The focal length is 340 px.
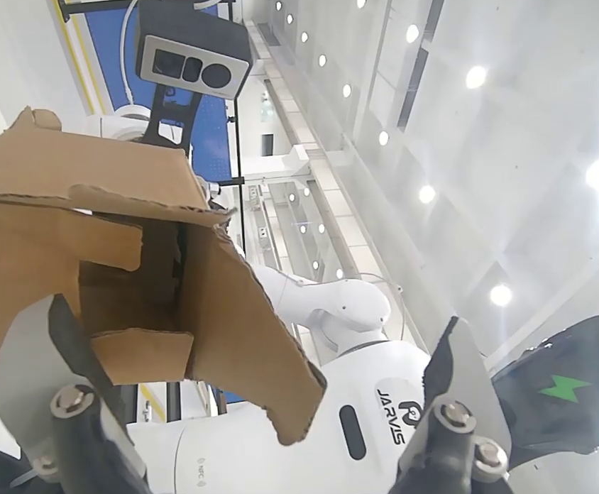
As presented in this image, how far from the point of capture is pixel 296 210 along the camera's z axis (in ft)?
22.749

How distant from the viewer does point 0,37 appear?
1588 mm

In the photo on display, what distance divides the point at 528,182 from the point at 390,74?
2.630 metres

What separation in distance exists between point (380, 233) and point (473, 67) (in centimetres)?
252.2

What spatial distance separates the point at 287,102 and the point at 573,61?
492.6cm

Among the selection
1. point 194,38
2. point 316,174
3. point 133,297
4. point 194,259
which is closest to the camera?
point 194,259

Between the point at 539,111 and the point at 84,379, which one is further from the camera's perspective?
the point at 539,111

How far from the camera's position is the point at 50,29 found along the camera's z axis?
2182mm

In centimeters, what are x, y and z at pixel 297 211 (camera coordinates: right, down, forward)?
(-4.3, -69.3, 693.5)

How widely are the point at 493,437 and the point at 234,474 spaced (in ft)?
1.497

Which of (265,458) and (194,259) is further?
(265,458)

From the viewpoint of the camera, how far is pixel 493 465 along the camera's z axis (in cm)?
7.3

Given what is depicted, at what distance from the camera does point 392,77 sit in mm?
5404

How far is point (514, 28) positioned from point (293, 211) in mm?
4156

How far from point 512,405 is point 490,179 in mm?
4408

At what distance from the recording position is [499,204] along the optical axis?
4242mm

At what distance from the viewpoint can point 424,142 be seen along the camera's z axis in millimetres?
5082

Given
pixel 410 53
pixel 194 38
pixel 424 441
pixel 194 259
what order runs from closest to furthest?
pixel 424 441 → pixel 194 259 → pixel 194 38 → pixel 410 53

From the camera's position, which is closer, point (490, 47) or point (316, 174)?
point (490, 47)

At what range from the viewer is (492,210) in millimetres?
4322

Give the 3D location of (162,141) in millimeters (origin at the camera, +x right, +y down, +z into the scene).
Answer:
(-110, -85, 278)

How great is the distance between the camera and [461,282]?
4.705 m

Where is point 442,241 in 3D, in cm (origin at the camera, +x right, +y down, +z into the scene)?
(198.1, -6.5, 492.8)
